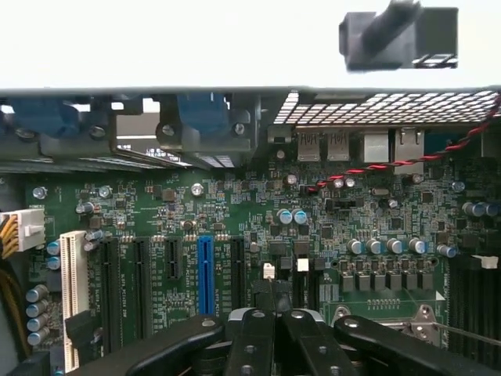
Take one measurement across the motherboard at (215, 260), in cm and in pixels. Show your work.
Physical size: about 28.3 cm
Endpoints: (30, 274), (457, 243)
Size in the image = sqrt((457 - 30)^2 + (274 - 243)^2) = 428 px
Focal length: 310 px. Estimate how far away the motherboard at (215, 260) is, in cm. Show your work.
Depth = focal length * physical size / size in the image = 310 * 28.3 / 428 = 20.5 cm
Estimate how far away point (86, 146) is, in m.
0.09
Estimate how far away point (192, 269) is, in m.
0.20
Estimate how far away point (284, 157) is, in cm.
19.1
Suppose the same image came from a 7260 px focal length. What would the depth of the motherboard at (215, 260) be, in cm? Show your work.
Depth = focal length * physical size / size in the image = 7260 * 28.3 / 428 = 480.0 cm
